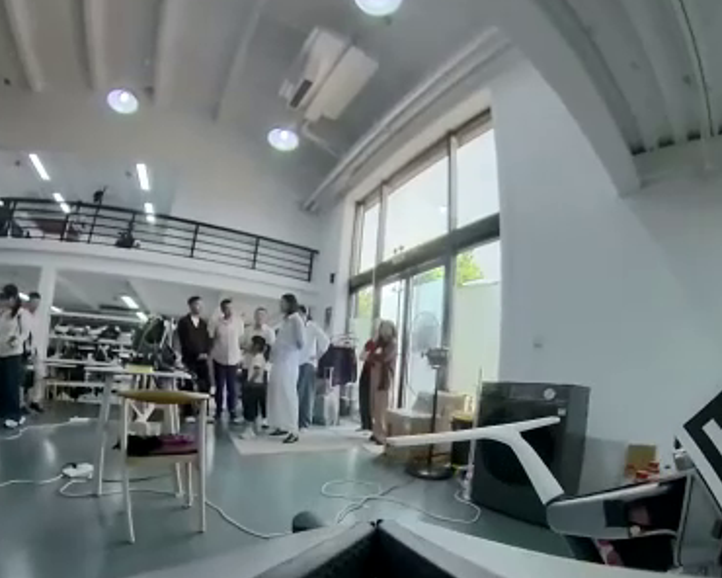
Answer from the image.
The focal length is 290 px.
Q: Where along the depth axis is point (582, 250), counting from the camera?
A: 206 cm
Q: Tell me the distance between the camera and point (488, 520).
A: 128 cm
Q: When you look at this picture and think about how far things are from the camera, which would you say is nearer, point (471, 243) or point (553, 282)?
A: Point (553, 282)
Q: Give the depth of point (387, 141) relative to the camera.
A: 489 cm
Q: Tell me the distance from the viewpoint to point (377, 440).
A: 314 cm
